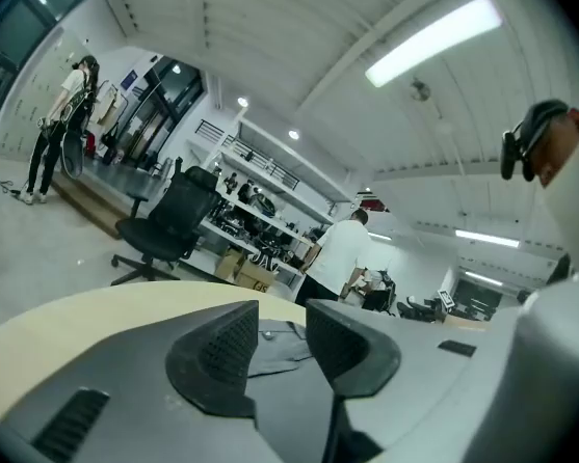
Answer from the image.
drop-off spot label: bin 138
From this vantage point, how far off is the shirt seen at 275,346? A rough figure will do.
Close to 0.3 m.

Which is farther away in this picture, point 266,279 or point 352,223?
Point 266,279 is further away.

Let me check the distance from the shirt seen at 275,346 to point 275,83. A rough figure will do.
~2.9 m

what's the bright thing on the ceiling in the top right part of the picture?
a long tube light

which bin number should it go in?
bin 138

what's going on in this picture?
a tilted wide-angle view from a gripper over a table shows a bright workshop or office with a few people, an office chair and shelves full of stuff.

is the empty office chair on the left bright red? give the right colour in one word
black

